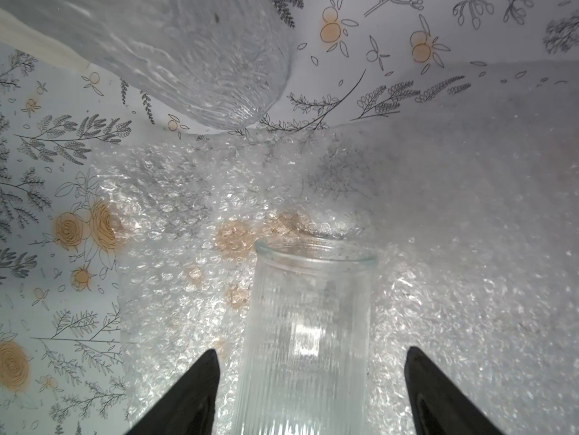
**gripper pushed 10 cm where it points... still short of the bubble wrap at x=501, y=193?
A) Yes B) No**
B) No

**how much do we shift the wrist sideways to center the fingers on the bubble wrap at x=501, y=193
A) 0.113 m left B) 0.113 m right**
B) 0.113 m right

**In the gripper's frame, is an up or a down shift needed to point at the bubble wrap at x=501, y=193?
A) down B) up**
B) up

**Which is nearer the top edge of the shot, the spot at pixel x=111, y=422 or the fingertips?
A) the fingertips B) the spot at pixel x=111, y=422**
A) the fingertips

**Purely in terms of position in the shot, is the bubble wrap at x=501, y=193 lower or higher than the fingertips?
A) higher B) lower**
A) higher

